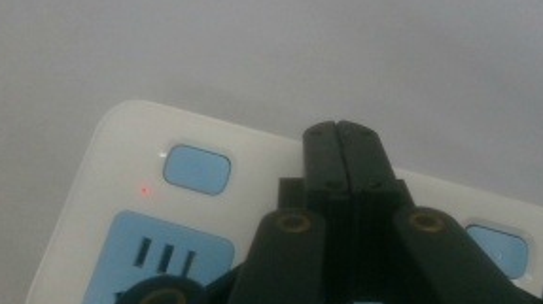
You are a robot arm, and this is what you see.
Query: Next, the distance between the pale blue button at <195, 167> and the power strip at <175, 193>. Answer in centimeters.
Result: 0.9
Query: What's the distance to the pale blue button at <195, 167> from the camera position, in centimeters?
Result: 11.3
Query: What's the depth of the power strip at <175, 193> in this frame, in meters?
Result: 0.111
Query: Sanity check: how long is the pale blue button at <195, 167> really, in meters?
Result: 0.017
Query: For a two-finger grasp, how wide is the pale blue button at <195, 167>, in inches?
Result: 0.4
